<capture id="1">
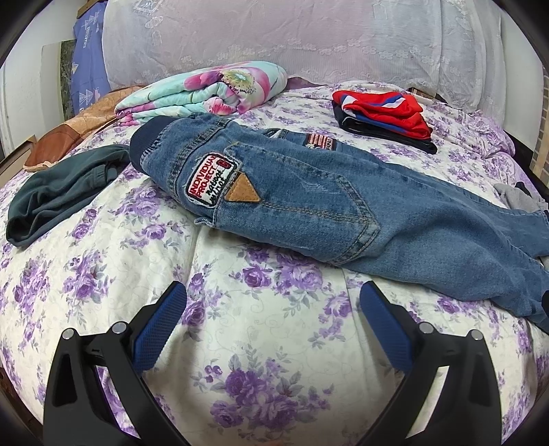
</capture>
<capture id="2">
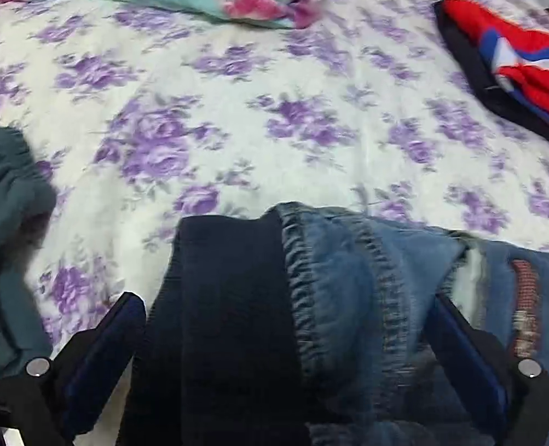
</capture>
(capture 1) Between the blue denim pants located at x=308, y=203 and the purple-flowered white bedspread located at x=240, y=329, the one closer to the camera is the purple-flowered white bedspread.
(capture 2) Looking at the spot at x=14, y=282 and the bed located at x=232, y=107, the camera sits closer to the spot at x=14, y=282.
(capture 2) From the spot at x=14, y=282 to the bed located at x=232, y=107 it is 15 centimeters.
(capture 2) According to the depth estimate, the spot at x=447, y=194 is 22 centimeters from the camera.
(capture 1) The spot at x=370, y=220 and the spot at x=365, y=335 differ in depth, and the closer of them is the spot at x=365, y=335.
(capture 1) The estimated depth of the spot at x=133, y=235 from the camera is 14 centimeters.
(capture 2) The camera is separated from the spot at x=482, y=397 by 7 centimeters.
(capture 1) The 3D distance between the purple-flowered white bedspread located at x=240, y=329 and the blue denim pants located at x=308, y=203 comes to 9 centimeters.
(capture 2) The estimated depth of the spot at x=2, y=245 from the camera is 11 centimeters.
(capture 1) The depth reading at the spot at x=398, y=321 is 7 centimeters.
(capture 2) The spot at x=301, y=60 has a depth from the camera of 23 centimeters.
